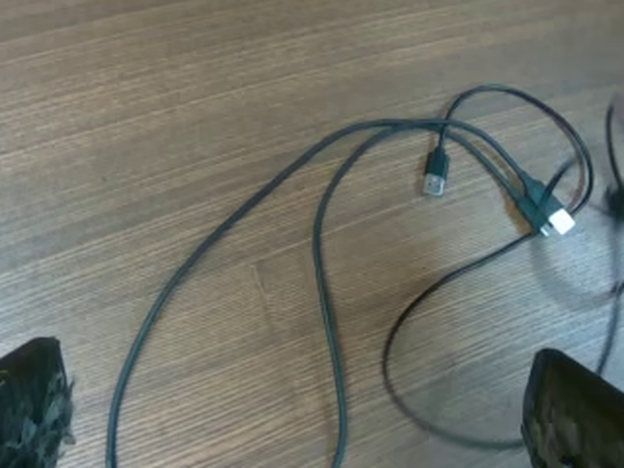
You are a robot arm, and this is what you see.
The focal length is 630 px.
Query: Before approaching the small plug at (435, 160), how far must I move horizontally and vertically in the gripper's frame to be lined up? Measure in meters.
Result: 0.090 m right, then 0.125 m down
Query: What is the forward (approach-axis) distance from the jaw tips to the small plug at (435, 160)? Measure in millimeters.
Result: 317 mm
